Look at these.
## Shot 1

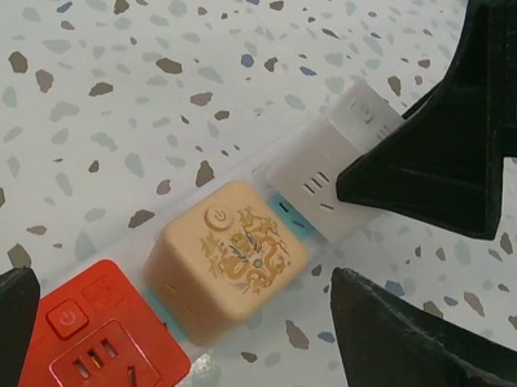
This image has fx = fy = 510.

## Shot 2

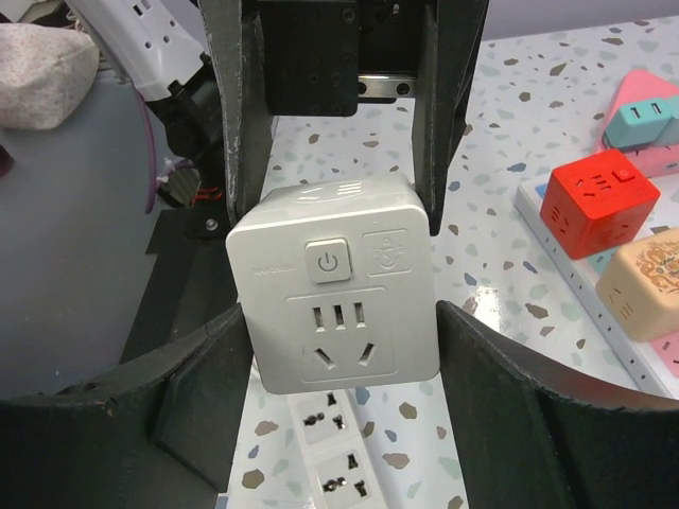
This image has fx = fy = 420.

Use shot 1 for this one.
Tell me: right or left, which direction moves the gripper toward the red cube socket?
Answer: left
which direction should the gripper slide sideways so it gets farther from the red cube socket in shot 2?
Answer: left
